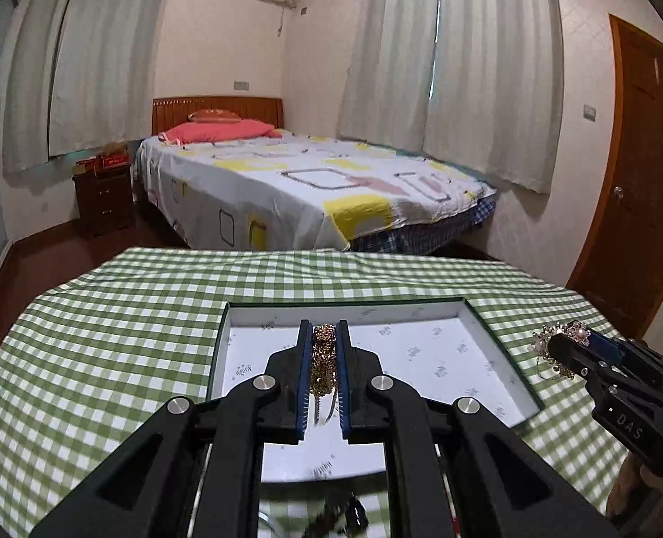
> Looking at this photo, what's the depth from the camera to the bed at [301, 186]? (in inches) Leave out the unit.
26.1
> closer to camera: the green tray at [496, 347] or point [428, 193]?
green tray at [496, 347]
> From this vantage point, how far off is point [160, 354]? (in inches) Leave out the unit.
10.4
